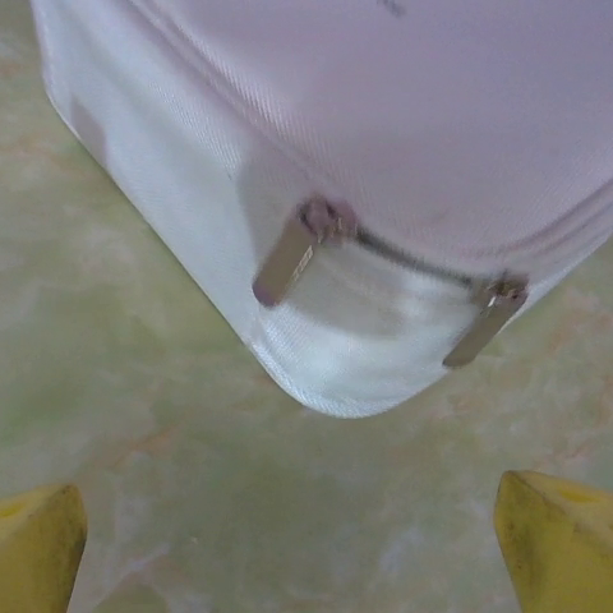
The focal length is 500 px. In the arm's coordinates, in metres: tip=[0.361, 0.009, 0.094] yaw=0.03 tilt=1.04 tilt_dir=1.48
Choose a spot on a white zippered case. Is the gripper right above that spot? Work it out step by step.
White zippered case: at (404, 153)
Going straight down, the gripper lands at: (241, 562)
Error right in the picture ≈ 0.031 m
Error up in the picture ≈ 0.087 m
Picture right, in the arm's axes = (cos(yaw), sin(yaw)) = (cos(0.03), sin(0.03)) = (1.000, 0.030)
Picture up, in the arm's axes = (-sin(yaw), cos(yaw)) = (-0.030, 1.000)
Move = error right × picture right + error up × picture up = 0.031 × (1.000, 0.030) + 0.087 × (-0.030, 1.000) = (0.028, 0.088) m
New position = tip + move = (0.361, 0.009) + (0.028, 0.088) = (0.389, 0.097) m
Distance to move = √(0.028² + 0.088²) = 0.092 m
Lined up (within 0.02 m)? 0.092 ≥ 0.02, so no
